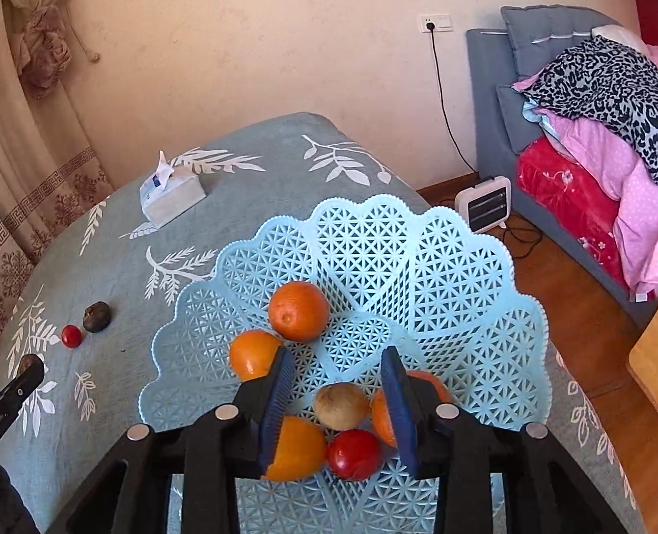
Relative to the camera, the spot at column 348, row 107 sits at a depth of 113.7 centimeters.
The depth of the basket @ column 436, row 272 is 17.4 centimeters.
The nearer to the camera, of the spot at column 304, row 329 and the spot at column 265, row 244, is the spot at column 304, row 329.
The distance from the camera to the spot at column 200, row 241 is 33.3 centimeters.
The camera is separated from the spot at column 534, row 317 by 10.4 centimeters.
